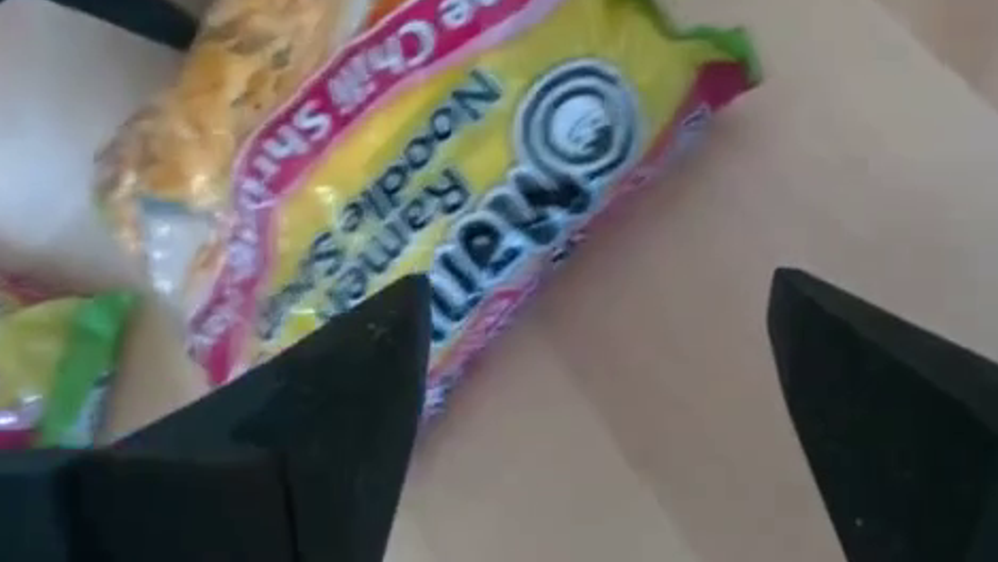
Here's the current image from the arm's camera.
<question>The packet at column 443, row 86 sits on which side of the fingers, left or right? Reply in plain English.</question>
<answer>Confirmed: left.</answer>
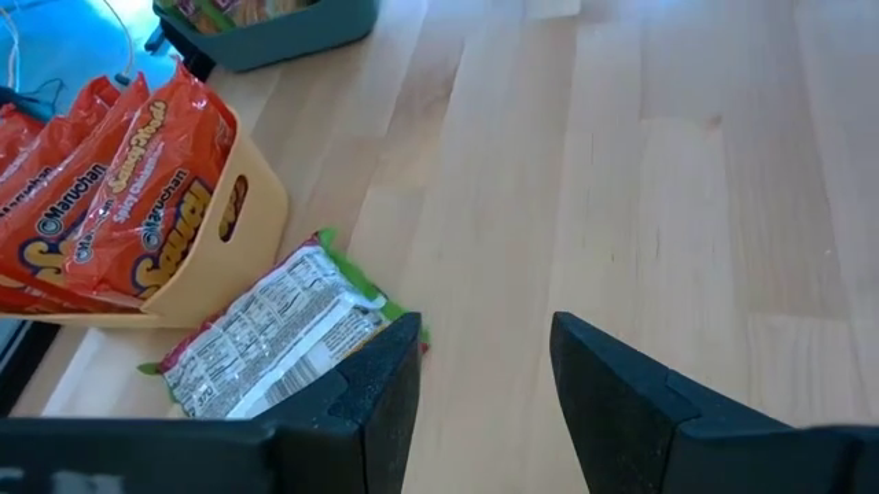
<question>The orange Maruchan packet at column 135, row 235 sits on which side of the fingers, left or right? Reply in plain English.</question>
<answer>Confirmed: left.</answer>
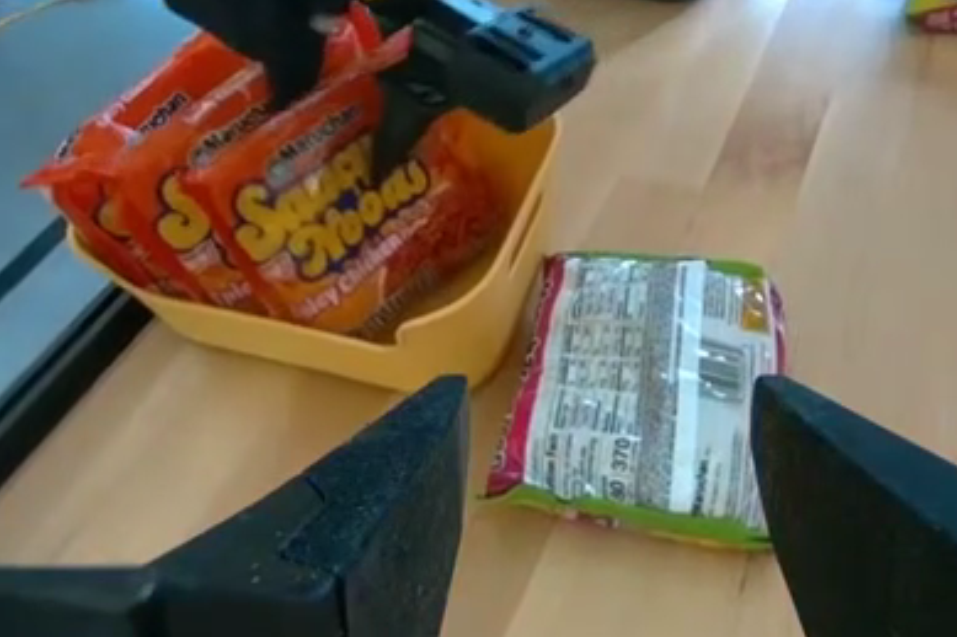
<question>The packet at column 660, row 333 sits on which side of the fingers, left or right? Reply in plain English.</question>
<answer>Confirmed: right.</answer>
